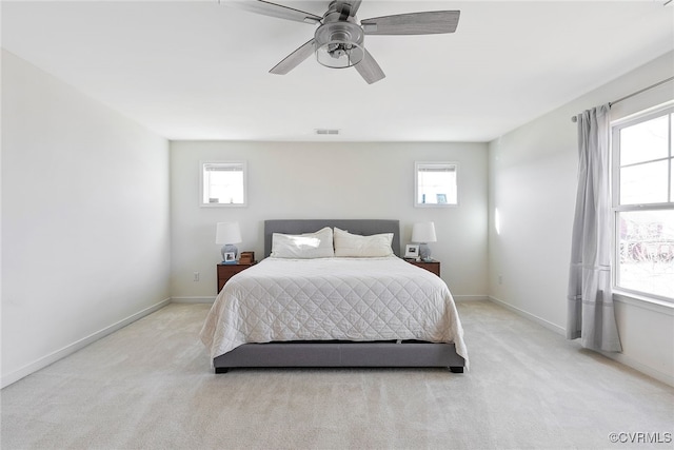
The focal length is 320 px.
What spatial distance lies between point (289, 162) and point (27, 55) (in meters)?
2.97

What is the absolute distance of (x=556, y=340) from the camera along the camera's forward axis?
10.5ft

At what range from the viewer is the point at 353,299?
261 cm

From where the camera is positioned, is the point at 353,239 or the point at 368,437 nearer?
the point at 368,437

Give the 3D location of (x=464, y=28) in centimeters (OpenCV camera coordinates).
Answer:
(82, -126, 206)

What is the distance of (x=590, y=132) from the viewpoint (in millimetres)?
2906

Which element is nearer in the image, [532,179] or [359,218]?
[532,179]

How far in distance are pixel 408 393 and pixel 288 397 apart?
2.72 ft

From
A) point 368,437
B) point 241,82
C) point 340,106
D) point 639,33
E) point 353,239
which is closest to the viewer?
point 368,437

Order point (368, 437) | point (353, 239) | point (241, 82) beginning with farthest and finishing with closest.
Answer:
point (353, 239) → point (241, 82) → point (368, 437)

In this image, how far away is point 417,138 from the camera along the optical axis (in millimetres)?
4727

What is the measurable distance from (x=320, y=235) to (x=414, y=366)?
233cm

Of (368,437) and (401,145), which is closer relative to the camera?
(368,437)

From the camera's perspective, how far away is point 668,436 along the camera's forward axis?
178cm

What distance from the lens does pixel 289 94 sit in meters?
3.10

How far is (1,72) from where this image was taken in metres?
2.32

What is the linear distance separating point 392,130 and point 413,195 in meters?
1.12

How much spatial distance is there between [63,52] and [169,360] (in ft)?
8.32

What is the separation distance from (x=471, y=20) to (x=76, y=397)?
11.8ft

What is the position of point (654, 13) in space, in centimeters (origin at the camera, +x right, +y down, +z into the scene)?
(191, -127, 193)

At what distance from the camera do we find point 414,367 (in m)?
2.62

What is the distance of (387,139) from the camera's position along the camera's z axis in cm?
478

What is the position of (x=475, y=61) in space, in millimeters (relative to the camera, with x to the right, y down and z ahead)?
(1071, -1262, 2482)
